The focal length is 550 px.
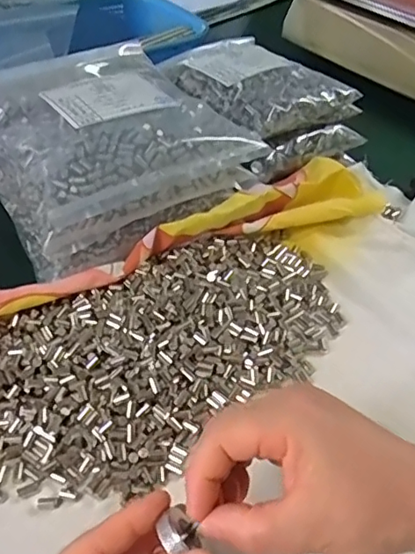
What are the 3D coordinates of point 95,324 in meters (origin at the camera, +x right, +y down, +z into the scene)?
(-0.078, 0.033, 0.382)

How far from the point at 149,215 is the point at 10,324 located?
13.6 centimetres

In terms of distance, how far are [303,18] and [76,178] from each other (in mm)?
529

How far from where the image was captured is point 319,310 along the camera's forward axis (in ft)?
1.43

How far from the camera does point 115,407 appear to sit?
35.0cm

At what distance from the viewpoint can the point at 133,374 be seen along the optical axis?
0.36 metres

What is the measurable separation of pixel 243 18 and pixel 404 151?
0.42m

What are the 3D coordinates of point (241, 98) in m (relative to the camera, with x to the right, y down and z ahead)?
(0.031, -0.162, 0.495)

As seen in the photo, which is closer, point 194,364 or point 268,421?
point 268,421

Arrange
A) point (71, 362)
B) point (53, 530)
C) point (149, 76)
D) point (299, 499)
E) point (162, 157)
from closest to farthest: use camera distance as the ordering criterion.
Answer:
point (299, 499) → point (53, 530) → point (71, 362) → point (162, 157) → point (149, 76)

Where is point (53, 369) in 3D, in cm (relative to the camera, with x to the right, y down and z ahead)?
(-10.1, 6.1, 36.2)

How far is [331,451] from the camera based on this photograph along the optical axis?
0.786 ft

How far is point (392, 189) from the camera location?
0.56 metres

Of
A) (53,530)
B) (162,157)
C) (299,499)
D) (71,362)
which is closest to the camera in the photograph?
(299,499)

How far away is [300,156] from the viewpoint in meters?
0.52

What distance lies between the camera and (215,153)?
43.9 cm

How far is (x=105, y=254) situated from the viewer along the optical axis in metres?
0.43

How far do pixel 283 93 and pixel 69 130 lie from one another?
0.20m

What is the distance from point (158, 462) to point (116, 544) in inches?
3.68

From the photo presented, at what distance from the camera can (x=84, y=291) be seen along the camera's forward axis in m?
0.41

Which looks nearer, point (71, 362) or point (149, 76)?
point (71, 362)

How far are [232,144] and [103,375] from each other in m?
0.21

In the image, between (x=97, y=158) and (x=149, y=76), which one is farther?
(x=149, y=76)
